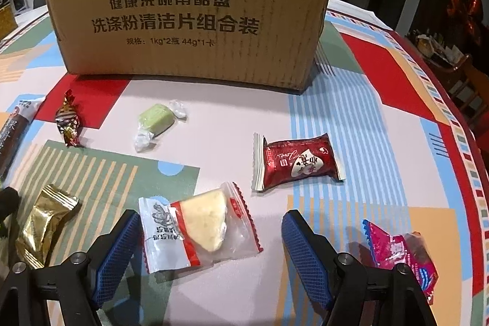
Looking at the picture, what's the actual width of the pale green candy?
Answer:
0.024 m
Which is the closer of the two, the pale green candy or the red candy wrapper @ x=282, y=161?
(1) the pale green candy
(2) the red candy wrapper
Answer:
(2)
